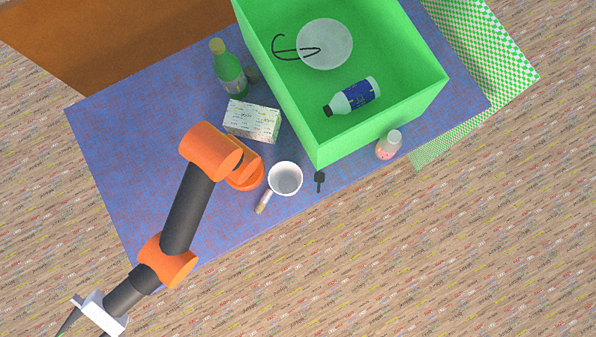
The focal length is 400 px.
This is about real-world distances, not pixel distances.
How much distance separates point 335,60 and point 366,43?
3.78 inches

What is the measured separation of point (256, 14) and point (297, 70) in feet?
0.553

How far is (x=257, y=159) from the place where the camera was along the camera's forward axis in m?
0.846

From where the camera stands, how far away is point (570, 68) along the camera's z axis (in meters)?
1.986

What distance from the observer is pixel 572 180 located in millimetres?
1873

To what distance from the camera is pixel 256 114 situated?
0.940 m

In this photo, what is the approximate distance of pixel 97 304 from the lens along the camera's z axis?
0.731 meters

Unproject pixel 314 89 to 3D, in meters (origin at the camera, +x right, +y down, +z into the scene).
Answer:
(0.043, -0.204, 1.021)

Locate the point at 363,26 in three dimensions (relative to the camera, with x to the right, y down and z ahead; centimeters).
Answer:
(17.3, -37.6, 104.4)

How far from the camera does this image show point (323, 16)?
1062 mm

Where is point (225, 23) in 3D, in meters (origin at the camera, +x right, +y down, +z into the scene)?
(-0.238, -0.476, 1.299)

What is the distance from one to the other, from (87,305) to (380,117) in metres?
0.652

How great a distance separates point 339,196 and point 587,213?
1.157 metres

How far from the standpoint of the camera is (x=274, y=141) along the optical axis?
3.234 feet

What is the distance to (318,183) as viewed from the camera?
0.971m

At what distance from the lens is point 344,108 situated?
959mm

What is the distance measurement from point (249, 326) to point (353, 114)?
122.3cm

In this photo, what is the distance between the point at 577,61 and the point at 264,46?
5.885ft
